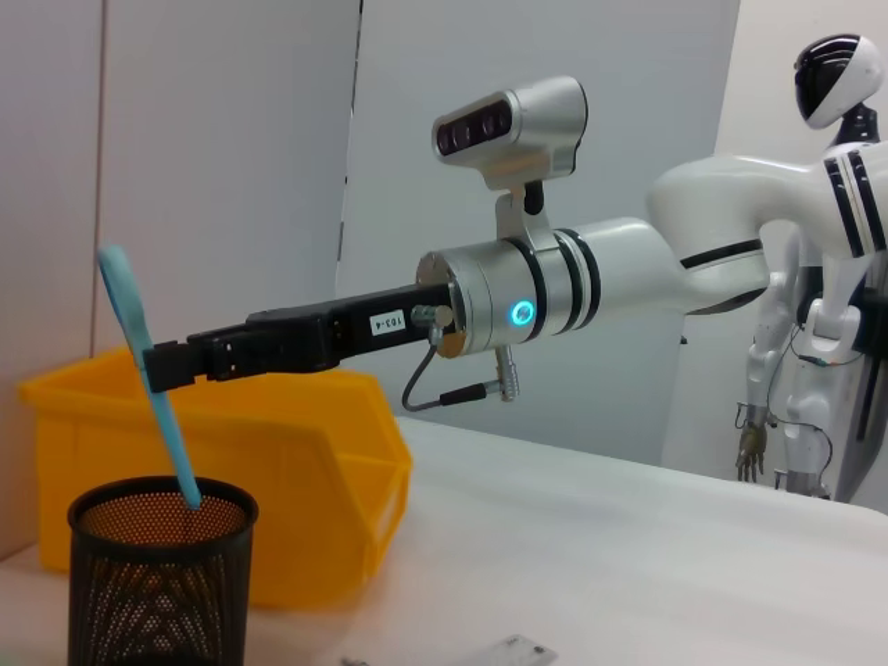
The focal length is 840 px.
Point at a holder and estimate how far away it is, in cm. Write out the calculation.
Position in the image: (160, 584)
Edges: (70, 570), (250, 570)
Size in pixels = 250 − 70 = 180 px
Real size ≈ 7.5 cm
Depth = focal length × real size / size in pixels = 840 × 7.5 / 180 = 35.0 cm
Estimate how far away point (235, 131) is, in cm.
70.4
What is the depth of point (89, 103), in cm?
53.8
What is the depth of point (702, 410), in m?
2.60
